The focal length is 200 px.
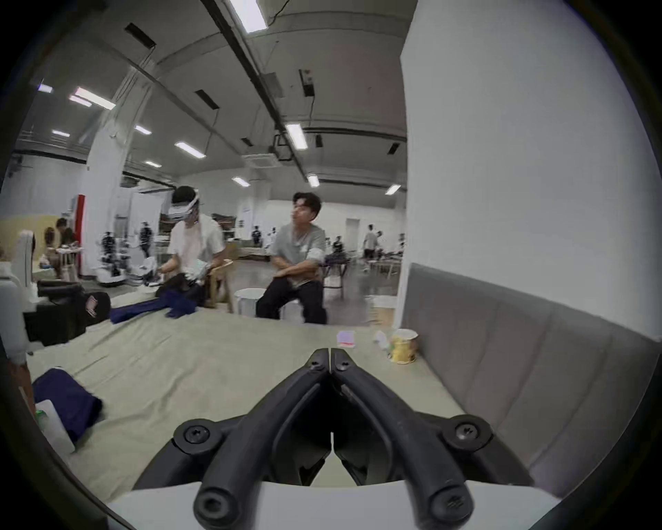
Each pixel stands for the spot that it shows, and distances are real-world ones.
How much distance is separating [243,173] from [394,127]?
7.139m

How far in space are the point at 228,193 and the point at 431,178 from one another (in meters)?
9.825

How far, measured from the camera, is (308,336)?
88.7 centimetres

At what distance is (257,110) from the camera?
16.190 feet

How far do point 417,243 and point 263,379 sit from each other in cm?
112.3

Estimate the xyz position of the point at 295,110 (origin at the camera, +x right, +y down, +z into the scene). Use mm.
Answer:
(-1170, -5113, 5119)

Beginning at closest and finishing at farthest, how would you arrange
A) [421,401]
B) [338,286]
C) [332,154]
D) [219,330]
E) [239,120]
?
1. [421,401]
2. [219,330]
3. [338,286]
4. [239,120]
5. [332,154]

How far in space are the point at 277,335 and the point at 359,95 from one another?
20.577 feet

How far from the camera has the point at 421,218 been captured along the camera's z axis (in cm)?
114.4

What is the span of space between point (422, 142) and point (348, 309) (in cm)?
239.1

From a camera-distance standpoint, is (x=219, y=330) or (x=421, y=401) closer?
(x=421, y=401)

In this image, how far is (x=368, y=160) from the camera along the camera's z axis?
842.0 centimetres

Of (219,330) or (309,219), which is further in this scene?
(309,219)

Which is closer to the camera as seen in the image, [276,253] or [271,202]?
[276,253]

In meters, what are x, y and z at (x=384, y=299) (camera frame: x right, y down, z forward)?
(0.964, 0.609, 3.390)

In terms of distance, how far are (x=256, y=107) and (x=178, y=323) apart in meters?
6.958

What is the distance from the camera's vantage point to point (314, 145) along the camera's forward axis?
7.485 m

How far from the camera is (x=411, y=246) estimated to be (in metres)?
1.286

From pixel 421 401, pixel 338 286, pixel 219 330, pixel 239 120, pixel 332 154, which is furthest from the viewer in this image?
pixel 332 154

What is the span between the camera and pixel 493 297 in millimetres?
391

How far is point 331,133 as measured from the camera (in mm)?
4136

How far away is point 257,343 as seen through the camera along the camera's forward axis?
0.753 m

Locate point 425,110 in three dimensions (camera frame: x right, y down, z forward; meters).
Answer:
(0.636, -1.038, 0.942)
